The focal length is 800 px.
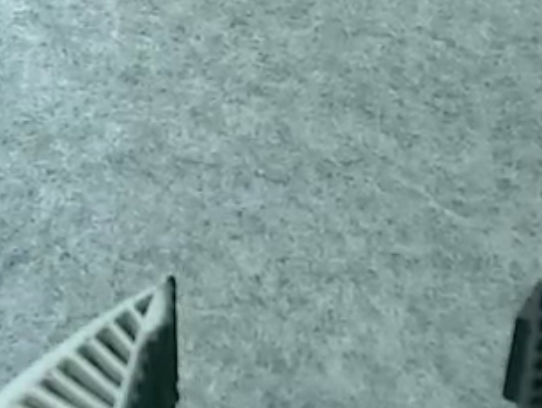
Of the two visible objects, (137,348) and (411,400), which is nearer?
(137,348)

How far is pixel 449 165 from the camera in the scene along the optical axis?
228 mm

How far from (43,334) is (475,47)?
15.4cm

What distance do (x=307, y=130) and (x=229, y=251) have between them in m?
0.04

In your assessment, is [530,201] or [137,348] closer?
[137,348]

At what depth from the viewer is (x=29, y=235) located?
204 mm

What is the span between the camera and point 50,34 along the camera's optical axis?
0.23 meters

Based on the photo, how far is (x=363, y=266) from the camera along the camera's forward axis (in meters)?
0.21

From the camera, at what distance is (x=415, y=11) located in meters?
0.25

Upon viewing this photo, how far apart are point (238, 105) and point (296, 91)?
0.02 m

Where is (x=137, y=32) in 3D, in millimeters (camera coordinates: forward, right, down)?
(235, -40, -51)

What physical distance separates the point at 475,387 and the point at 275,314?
0.05 m

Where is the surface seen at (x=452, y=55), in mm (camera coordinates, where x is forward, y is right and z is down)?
(247, 56, -46)

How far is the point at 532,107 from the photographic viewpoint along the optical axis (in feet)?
0.79

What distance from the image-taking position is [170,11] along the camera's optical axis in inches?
9.48

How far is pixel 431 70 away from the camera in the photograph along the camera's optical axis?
243mm

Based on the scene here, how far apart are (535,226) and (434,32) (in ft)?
0.23

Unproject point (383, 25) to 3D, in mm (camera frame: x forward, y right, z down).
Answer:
(249, 35, -56)

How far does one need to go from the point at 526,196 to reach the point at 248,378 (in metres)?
0.10

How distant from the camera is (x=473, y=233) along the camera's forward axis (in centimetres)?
22.0
